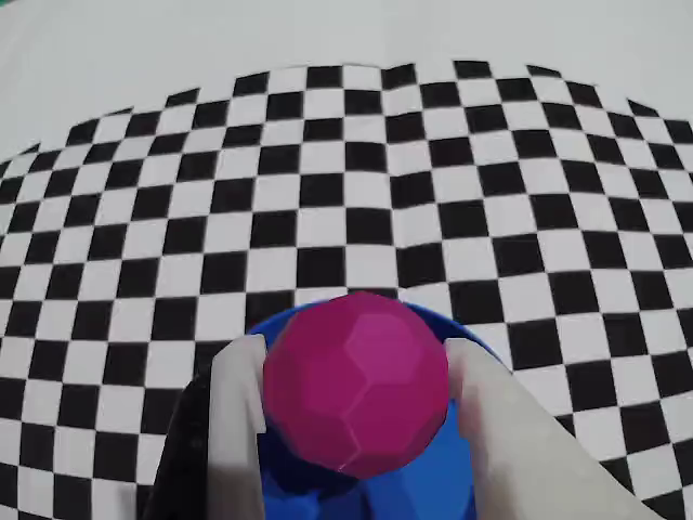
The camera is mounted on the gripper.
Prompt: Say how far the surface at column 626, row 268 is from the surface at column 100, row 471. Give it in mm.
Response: 232

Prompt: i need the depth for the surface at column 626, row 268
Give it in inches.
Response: 9

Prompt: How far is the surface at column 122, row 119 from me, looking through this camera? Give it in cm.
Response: 30

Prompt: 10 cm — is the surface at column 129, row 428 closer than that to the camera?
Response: No.

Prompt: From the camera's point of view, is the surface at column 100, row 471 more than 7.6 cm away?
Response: Yes.

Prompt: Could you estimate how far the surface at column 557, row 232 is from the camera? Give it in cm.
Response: 25

